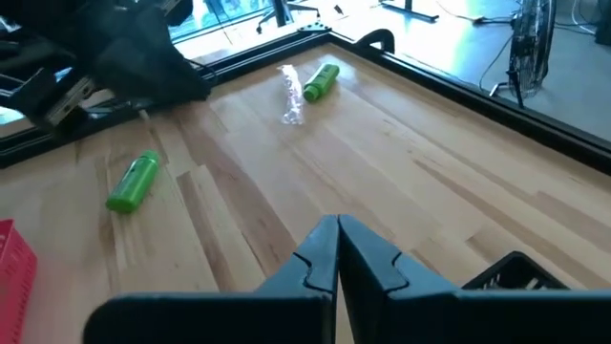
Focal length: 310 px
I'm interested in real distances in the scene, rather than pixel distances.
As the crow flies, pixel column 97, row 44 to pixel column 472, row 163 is 39.4 centimetres.
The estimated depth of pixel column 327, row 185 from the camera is 38.0 centimetres.
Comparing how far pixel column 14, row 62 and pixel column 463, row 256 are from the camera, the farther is pixel column 14, row 62.
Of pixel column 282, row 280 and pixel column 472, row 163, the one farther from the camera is pixel column 472, row 163.
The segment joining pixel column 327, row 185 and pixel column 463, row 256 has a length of 16.5 centimetres.
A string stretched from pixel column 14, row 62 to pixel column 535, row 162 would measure 102.4 centimetres.
